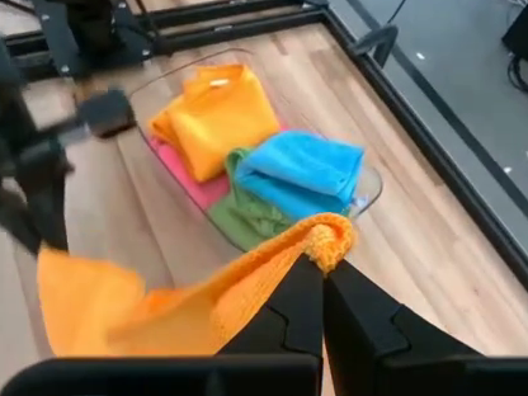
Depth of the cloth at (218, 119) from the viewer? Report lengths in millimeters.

444 mm

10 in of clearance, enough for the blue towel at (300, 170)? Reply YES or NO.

YES

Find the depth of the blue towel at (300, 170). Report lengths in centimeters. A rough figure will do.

38 cm

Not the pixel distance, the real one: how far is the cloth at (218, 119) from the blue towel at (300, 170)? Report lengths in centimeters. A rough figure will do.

12 cm

